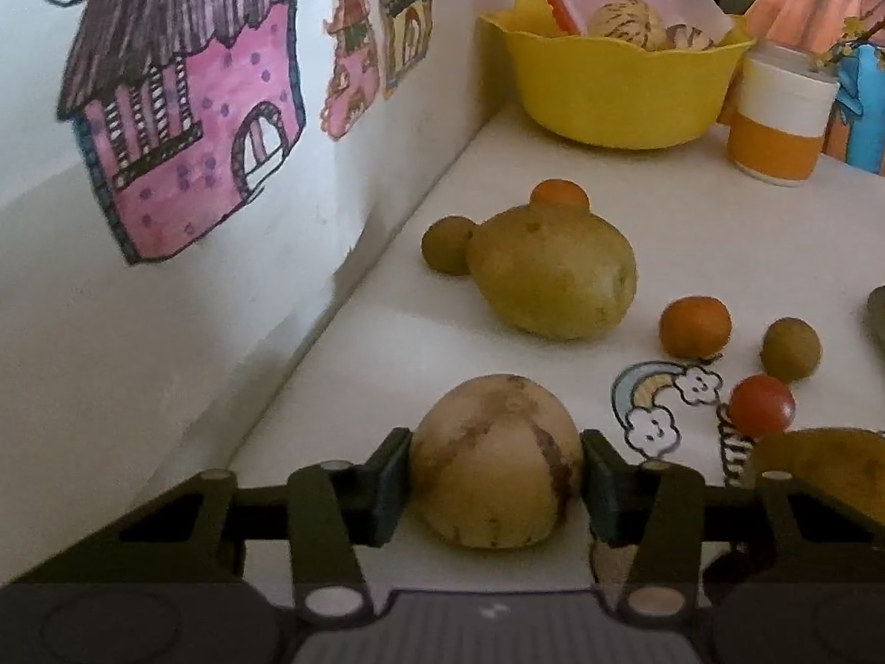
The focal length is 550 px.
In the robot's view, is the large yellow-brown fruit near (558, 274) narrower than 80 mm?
yes

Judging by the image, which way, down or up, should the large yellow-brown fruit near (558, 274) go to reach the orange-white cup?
up

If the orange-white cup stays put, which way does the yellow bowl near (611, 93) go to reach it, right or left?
right

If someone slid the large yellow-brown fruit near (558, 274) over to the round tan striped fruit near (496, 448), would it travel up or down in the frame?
down

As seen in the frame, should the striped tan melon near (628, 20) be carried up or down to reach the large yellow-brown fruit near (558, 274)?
down

